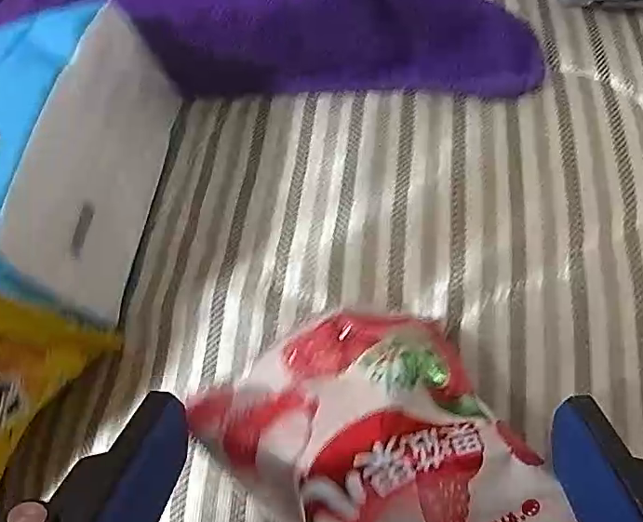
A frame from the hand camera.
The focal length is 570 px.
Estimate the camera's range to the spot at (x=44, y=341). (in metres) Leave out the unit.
0.139

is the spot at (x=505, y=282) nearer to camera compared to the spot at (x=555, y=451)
Nope.

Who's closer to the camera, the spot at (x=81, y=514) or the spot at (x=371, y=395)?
spot at (x=81, y=514)

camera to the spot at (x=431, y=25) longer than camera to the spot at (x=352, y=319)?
Yep.

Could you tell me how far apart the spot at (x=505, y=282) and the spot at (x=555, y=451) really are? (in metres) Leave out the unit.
0.048

